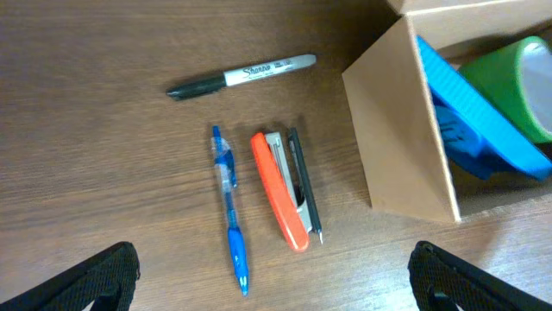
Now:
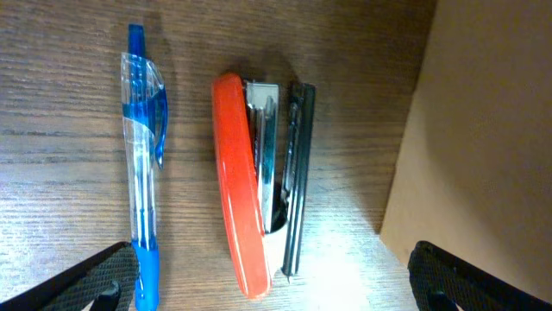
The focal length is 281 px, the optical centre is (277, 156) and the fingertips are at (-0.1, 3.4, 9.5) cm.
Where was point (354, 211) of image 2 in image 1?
[347, 194]
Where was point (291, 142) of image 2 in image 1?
[295, 160]
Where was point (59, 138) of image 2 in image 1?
[188, 184]
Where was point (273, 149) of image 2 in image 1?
[286, 164]
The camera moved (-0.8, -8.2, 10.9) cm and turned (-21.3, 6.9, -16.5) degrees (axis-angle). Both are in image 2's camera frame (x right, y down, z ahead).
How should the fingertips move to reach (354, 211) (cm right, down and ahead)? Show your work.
Same point in image 1: (347, 194)
Lens distortion: small
With the camera's turn undone = (347, 194) rotated by (21.3, -6.9, 16.5) degrees = (314, 103)
Disparity in y = 103 - 211 = -108 px
Pixels from centre = 103 - 156 = -53 px
Depth = (focal length × move down - pixels from centre × move ahead) / disparity = (281 × (-8.2) - (-53) × 10.9) / (-108) = (-2304.2 - (-577.7)) / (-108) = -1726.5 / (-108) = 16.0 cm
Right of the camera = (x - centre x) × depth / focal length = (354 - 277) × 16.0 / 281 = 4.4 cm
Down from the camera = (y - centre y) × depth / focal length = (211 - 156) × 16.0 / 281 = 3.1 cm
From the fingertips = (right, down, depth) - fingertips = (4.4, 3.1, 16.0) - (-0.1, 3.4, 9.5) = (4.5, -0.3, 6.5) cm
If I closed now, would that point be between the fingertips? no
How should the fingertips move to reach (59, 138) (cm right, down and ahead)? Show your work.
Same point in image 1: (188, 184)
Lens distortion: small
With the camera's turn undone = (188, 184) rotated by (21.3, -6.9, 16.5) degrees = (155, 42)
Disparity in x = 155 - 59 = 96 px
Pixels from centre = 155 - 277 = -122 px
Depth = (focal length × move right - pixels from centre × move ahead) / disparity = (281 × (-0.8) - (-122) × 10.9) / 96 = (-224.8 - (-1329.8)) / 96 = 1105 / 96 = 11.5 cm
Right of the camera = (x - centre x) × depth / focal length = (59 - 277) × 11.5 / 281 = -8.9 cm
Down from the camera = (y - centre y) × depth / focal length = (138 - 156) × 11.5 / 281 = -0.7 cm
From the fingertips = (right, down, depth) - fingertips = (-8.9, -0.7, 11.5) - (-0.1, 3.4, 9.5) = (-8.8, -4.1, 2.0) cm
If I closed now, would that point be between the fingertips? no
